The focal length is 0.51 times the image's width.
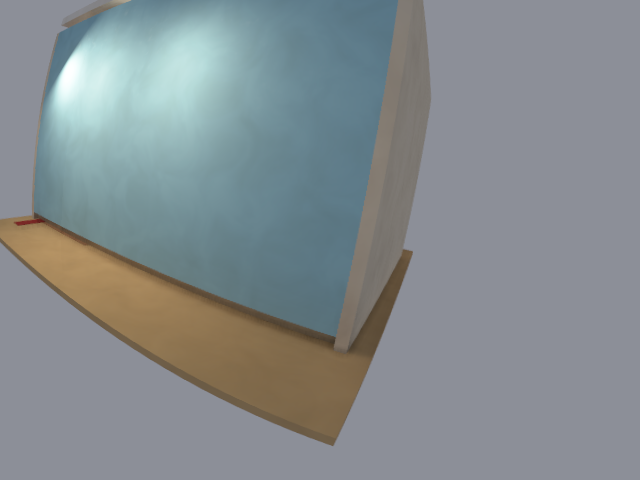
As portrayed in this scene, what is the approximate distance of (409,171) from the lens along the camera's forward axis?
2.958 meters

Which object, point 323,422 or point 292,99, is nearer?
point 323,422

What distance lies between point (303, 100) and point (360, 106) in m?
0.325

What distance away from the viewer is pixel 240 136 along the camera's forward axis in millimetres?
1861

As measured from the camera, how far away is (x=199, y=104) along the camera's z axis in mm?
1933

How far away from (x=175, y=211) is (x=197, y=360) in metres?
1.080

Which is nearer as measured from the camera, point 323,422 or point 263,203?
point 323,422

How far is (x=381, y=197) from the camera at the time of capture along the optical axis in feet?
5.445

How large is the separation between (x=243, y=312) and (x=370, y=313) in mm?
973

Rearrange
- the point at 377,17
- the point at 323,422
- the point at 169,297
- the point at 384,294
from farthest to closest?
the point at 384,294 > the point at 169,297 > the point at 377,17 > the point at 323,422

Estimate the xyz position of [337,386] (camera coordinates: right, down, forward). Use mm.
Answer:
(86, 718, 1505)

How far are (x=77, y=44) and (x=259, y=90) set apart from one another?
2.611 m

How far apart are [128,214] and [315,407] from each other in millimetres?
2009

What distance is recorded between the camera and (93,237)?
251.7 cm

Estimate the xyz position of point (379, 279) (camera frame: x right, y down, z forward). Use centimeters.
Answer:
(46.5, 30.8, 253.2)

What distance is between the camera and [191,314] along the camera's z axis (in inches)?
75.85

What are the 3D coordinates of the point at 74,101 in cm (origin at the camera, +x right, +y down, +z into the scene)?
(-246.4, -139.0, 245.8)

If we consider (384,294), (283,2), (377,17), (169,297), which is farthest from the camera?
(384,294)

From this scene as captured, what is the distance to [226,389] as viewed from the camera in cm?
132.4

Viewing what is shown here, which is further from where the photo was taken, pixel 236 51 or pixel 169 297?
pixel 169 297

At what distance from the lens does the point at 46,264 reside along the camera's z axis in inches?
79.20

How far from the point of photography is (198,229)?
6.745 ft

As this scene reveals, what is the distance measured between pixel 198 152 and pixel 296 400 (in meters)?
1.581
